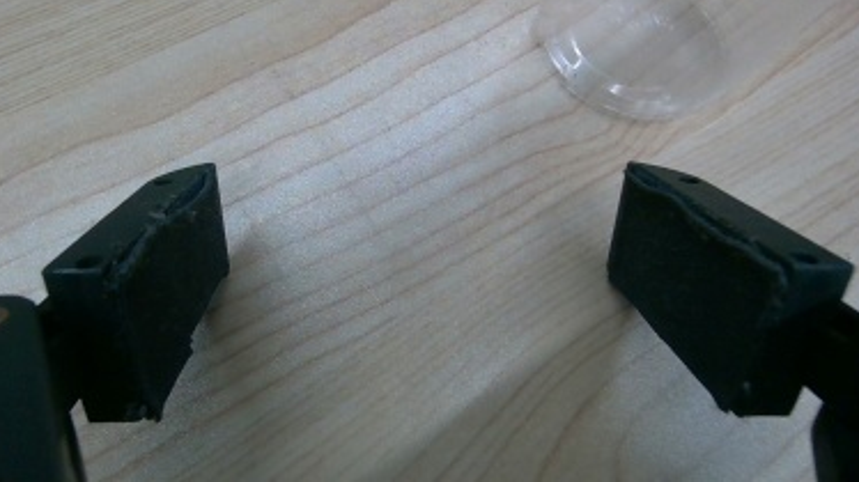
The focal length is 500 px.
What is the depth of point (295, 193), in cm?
10.8
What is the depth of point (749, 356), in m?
0.062
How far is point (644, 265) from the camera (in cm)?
8.1
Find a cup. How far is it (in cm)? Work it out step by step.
Position in the image: (678, 10)
Endpoints: (536, 25), (818, 25)
Apparent size = 818 − 536 = 282 px
Physical size ≈ 7.5 cm
Distance from the camera = focal length × physical size ÷ apparent size = 500 × 7.5 ÷ 282 = 13.3 cm
